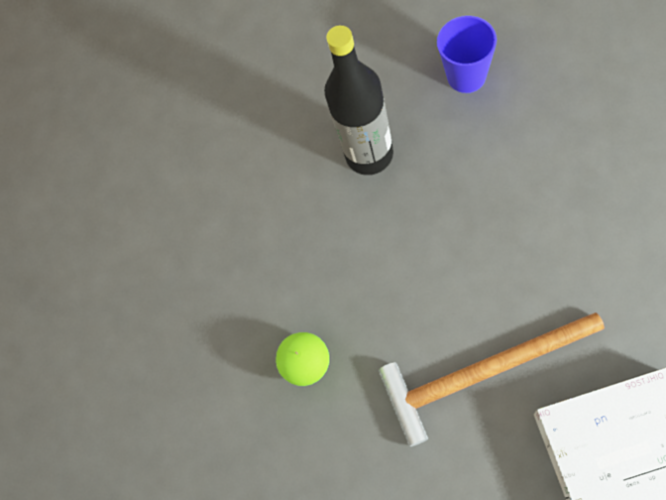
Can you tell if the spot at 402,33 is more than 60 cm away from the camera? -> yes
Depth reading at the spot at 354,157? -> approx. 109.4 cm
Which is further into the scene, the cup seen at 466,49 or the hammer seen at 475,373? -> the cup
Report the point-to-point distance between the cup seen at 466,49 and the spot at 402,33. -> approx. 12.1 cm
I'd like to know how much farther the spot at 23,50 is than the bottle seen at 357,107 from where the camera is. -> approx. 37.1 cm
Can you estimate how far the bottle seen at 357,107 is from the spot at 607,404? -> approx. 49.4 cm
quick check: the spot at 607,404 or the spot at 86,177 closer to cam? -> the spot at 607,404
